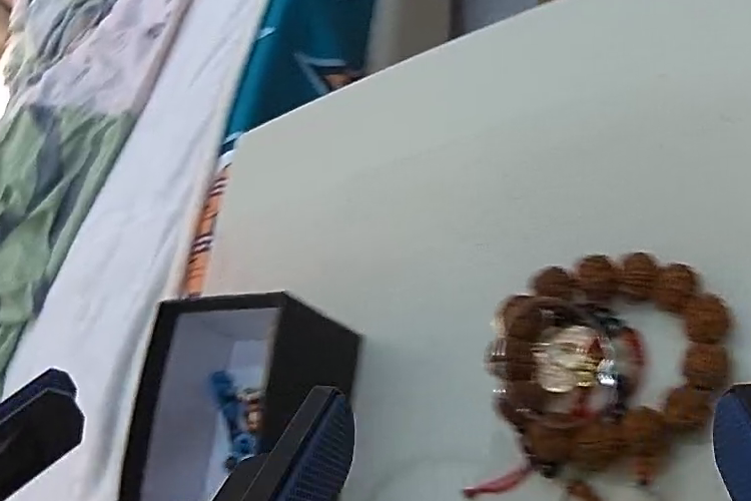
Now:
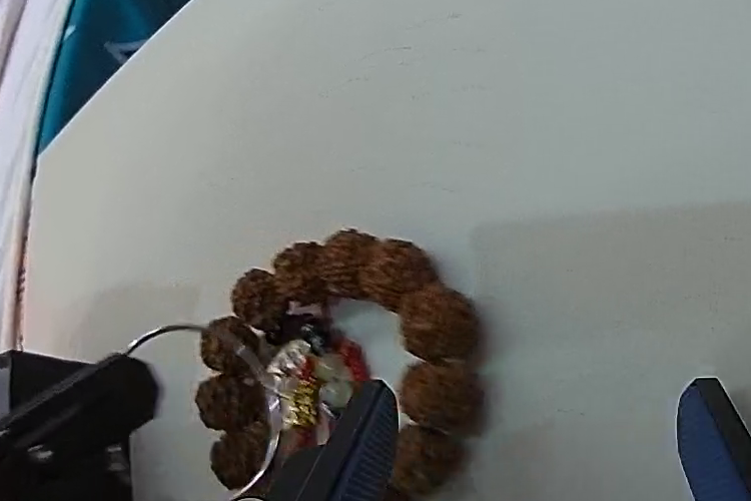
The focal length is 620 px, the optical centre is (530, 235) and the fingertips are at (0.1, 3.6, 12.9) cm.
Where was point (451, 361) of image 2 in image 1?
[719, 344]
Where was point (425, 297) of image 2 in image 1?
[705, 300]
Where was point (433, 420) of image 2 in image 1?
[704, 380]
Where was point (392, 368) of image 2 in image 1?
[668, 349]
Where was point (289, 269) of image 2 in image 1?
[598, 269]
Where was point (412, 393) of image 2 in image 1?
[695, 361]
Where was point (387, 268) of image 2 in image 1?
[677, 278]
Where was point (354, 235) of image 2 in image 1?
[645, 256]
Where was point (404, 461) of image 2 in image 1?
[678, 411]
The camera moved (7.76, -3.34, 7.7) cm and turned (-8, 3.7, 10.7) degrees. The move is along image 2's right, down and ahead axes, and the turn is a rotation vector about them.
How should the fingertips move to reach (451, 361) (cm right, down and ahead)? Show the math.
Same point in image 1: (719, 344)
Lens distortion: small
Without the rotation = (719, 344) rotated by (8, -3.7, -10.7) degrees = (683, 224)
Parallax in x = 683 - 451 = 232 px
Pixels from centre = 683 - 530 = 153 px
Depth = (focal length * move right - pixels from centre * move ahead) / parallax = (620 * 7.76 - 153 * 7.7) / 232 = (4811.2 - 1178.1) / 232 = 3633.1 / 232 = 15.7 cm
Right of the camera = (x - centre x) * depth / focal length = (451 - 530) * 15.7 / 620 = -2.0 cm
Down from the camera = (y - centre y) * depth / focal length = (361 - 235) * 15.7 / 620 = 3.2 cm
From the fingertips = (right, down, depth) - fingertips = (-2.0, 3.2, 15.7) - (0.1, 3.6, 12.9) = (-2.1, -0.4, 2.8) cm
Between the fingers? no
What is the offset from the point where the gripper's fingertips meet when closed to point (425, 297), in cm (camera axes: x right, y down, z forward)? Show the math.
Same point in image 1: (705, 300)
Lens distortion: small
Without the rotation = (705, 300) rotated by (8, -3.7, -10.7) degrees = (663, 184)
Parallax in x = 663 - 425 = 238 px
Pixels from centre = 663 - 530 = 133 px
Depth = (focal length * move right - pixels from centre * move ahead) / parallax = (620 * 7.76 - 133 * 7.7) / 238 = (4811.2 - 1024.1) / 238 = 3787.1 / 238 = 15.9 cm
Right of the camera = (x - centre x) * depth / focal length = (425 - 530) * 15.9 / 620 = -2.7 cm
Down from the camera = (y - centre y) * depth / focal length = (297 - 235) * 15.9 / 620 = 1.6 cm
From the fingertips = (right, down, depth) - fingertips = (-2.7, 1.6, 15.9) - (0.1, 3.6, 12.9) = (-2.8, -2.0, 3.0) cm
Between the fingers? no
